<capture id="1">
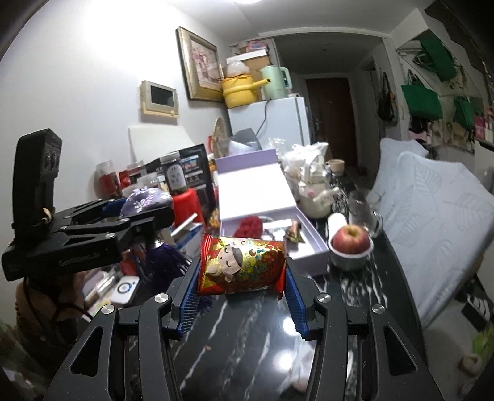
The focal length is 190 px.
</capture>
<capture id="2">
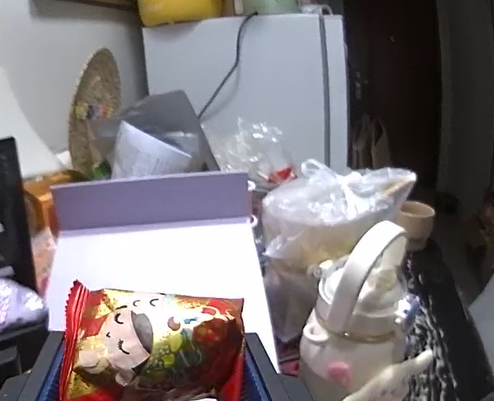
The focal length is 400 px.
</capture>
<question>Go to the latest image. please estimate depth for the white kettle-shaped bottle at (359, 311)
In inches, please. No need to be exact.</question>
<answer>Approximately 12 inches.</answer>
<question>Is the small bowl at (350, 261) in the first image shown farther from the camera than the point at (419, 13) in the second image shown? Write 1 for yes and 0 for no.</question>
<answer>0</answer>
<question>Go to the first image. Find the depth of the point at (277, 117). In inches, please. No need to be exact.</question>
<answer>Approximately 43 inches.</answer>
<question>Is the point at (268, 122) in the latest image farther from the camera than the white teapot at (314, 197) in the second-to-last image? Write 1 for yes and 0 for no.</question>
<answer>1</answer>
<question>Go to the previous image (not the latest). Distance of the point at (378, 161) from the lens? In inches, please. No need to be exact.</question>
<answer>Approximately 100 inches.</answer>
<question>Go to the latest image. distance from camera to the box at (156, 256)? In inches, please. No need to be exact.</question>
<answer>Approximately 16 inches.</answer>
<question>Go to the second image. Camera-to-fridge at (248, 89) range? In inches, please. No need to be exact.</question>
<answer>Approximately 38 inches.</answer>
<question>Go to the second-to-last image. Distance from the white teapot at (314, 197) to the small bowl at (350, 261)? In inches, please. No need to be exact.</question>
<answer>Approximately 9 inches.</answer>
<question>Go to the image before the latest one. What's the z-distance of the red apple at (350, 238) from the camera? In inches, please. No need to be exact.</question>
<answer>Approximately 12 inches.</answer>
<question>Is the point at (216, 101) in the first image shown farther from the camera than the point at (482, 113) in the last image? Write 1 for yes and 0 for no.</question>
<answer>0</answer>
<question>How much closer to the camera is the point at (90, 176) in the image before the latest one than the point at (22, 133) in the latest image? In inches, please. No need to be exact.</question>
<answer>6 inches.</answer>
